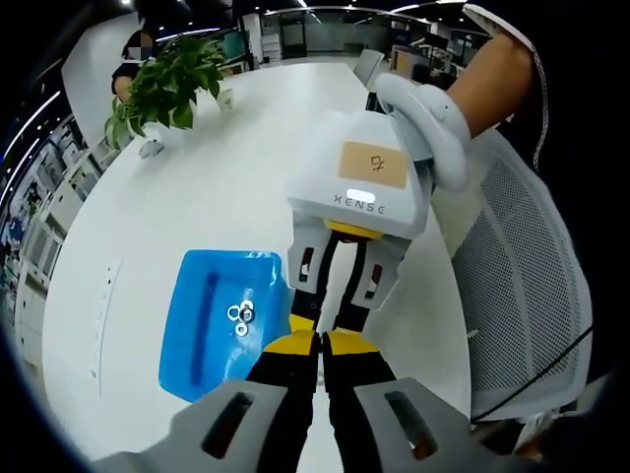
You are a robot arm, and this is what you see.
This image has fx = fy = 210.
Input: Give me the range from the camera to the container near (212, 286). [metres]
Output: The camera sees the container near (212, 286) at a depth of 0.240 m.
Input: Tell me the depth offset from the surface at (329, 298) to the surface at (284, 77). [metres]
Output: Relative to the camera, the surface at (284, 77) is deeper than the surface at (329, 298) by 0.635 m.
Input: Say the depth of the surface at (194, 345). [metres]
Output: The surface at (194, 345) is at a depth of 0.191 m.
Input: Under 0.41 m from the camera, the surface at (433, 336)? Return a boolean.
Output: True
